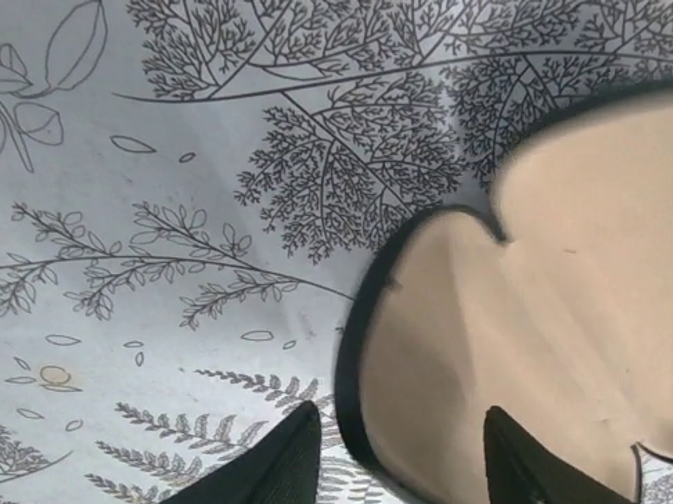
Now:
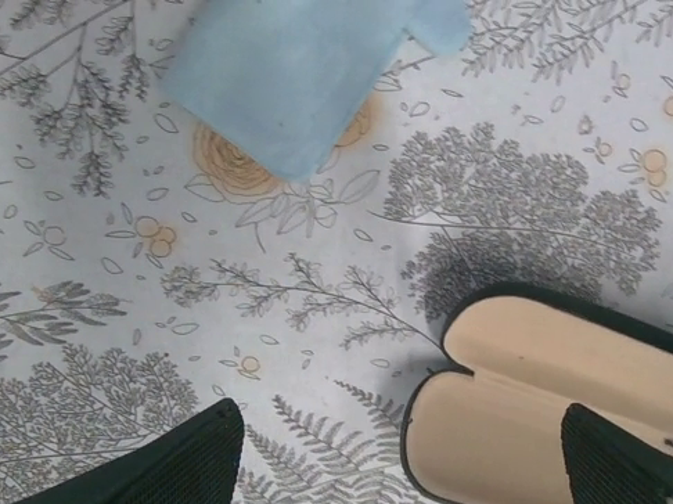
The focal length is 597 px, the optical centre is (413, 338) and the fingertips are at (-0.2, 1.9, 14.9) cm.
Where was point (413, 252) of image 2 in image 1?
[243, 155]
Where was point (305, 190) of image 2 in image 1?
out of view
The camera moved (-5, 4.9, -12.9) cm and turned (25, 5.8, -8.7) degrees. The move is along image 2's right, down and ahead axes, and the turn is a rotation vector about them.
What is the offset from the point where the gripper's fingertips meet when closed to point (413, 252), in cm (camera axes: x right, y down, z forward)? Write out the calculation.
Same point in image 1: (243, 155)
Lens distortion: small
Without the rotation = (243, 155) rotated by (-25, -5.8, 8.7) degrees = (194, 391)
Parallax in x = 194 − 413 = -219 px
Pixels from centre = 194 − 413 = -219 px
Depth = (focal length × move right − pixels from centre × move ahead) / parallax = (597 × (-5) − (-219) × (-12.9)) / (-219) = (-2985 − 2825.1) / (-219) = -5810.1 / (-219) = 26.5 cm
Right of the camera = (x − centre x) × depth / focal length = (413 − 413) × 26.5 / 597 = 0.0 cm
Down from the camera = (y − centre y) × depth / focal length = (252 − 338) × 26.5 / 597 = -3.8 cm
From the fingertips = (right, down, depth) − fingertips = (0.0, -3.8, 26.5) − (-0.2, 1.9, 14.9) = (0.2, -5.7, 11.6) cm
Between the fingers? no
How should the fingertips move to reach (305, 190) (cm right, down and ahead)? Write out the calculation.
Same point in image 1: out of view, so can't triangulate
Estimated depth ≈ 24.9 cm
Right of the camera = (x − centre x) × depth / focal length = (305 − 413) × 24.9 / 597 = -4.5 cm
Down from the camera = (y − centre y) × depth / focal length = (190 − 338) × 24.9 / 597 = -6.2 cm
From the fingertips = (right, down, depth) − fingertips = (-4.5, -6.2, 24.9) − (-0.2, 1.9, 14.9) = (-4.3, -8.1, 10.0) cm
Between the fingers? no
